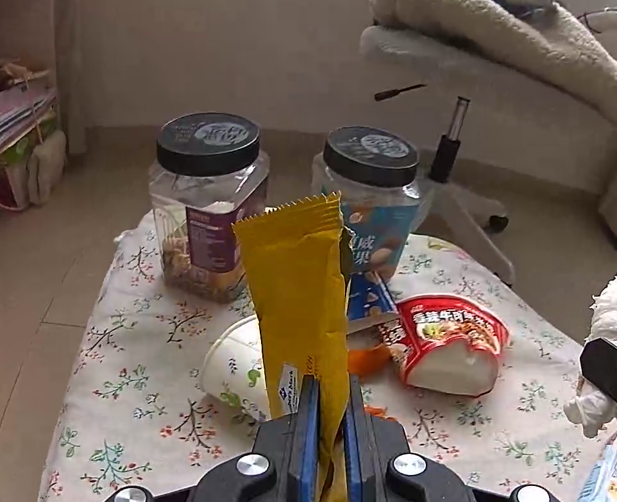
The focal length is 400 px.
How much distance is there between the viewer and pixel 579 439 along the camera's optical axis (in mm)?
305

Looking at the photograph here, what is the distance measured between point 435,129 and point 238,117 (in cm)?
106.8

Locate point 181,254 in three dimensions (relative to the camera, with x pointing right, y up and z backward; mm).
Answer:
(-124, -2, -374)

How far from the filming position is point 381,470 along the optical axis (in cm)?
7.0

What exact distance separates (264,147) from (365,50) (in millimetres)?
703

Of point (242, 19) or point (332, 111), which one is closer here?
point (242, 19)

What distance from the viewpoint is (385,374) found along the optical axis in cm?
35.5

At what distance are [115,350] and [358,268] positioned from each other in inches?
10.21

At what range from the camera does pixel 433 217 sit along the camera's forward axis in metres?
1.076

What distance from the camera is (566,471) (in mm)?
277

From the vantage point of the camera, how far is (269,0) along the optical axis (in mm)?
977

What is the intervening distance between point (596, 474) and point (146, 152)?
4.511 feet

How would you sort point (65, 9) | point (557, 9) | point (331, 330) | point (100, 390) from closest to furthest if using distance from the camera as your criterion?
point (331, 330)
point (100, 390)
point (557, 9)
point (65, 9)

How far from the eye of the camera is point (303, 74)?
113.4 cm

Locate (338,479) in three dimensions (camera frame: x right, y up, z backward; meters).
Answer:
(0.008, -0.062, -0.095)

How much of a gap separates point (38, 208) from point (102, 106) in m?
0.401

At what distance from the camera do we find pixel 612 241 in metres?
1.244

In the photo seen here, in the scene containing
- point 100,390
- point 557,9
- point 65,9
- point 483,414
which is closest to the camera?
point 100,390

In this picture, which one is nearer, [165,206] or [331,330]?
[331,330]

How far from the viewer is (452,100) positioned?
1.189 m

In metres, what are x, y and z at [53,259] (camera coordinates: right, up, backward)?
(-0.601, -0.003, -0.793)

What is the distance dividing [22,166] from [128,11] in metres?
0.535

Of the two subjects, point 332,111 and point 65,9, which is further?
point 332,111
